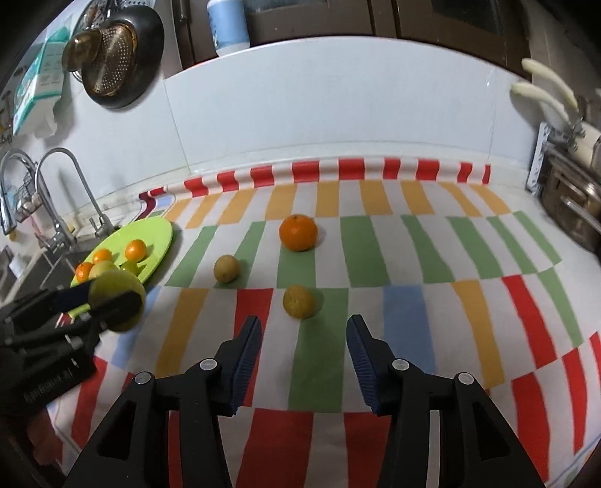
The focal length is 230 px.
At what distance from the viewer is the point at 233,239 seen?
0.926 feet

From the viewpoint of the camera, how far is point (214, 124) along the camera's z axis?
328mm

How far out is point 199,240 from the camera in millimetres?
292

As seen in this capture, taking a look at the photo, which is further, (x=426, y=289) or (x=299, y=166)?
(x=299, y=166)

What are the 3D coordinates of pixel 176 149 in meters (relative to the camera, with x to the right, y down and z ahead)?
(-0.244, -0.208, 0.358)

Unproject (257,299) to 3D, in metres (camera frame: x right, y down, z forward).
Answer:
(-0.043, 0.038, 0.209)

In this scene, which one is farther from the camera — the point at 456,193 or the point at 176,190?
the point at 176,190

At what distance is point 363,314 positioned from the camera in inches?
7.22

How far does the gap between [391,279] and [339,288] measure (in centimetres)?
5.1

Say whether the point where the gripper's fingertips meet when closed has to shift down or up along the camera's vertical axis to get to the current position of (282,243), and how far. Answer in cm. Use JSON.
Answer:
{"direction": "up", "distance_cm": 5.3}

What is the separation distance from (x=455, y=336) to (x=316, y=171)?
309 millimetres

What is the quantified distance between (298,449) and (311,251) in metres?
0.190

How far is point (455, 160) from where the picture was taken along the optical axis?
12.47 inches

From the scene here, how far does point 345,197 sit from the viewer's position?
12.74 inches

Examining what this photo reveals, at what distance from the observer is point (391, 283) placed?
0.666 feet

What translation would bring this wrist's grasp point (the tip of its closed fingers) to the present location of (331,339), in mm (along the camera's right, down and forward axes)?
(20, 26, 41)

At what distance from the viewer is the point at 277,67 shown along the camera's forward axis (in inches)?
10.23

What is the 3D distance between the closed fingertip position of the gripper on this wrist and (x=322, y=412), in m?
0.067

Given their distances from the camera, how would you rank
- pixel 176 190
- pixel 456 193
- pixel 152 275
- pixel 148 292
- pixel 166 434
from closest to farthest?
pixel 166 434 < pixel 148 292 < pixel 152 275 < pixel 456 193 < pixel 176 190

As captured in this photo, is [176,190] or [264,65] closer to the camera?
[264,65]

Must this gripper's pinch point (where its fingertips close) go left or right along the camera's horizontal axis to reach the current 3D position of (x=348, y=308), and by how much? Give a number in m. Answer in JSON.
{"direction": "right", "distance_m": 0.037}

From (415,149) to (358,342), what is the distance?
0.365 m

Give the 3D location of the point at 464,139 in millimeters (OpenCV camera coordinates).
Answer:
(289, -214, 300)

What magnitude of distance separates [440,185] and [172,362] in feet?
1.448

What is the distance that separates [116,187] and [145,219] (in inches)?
8.80

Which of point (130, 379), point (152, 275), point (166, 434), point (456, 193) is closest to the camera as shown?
point (166, 434)

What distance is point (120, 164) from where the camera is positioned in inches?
14.56
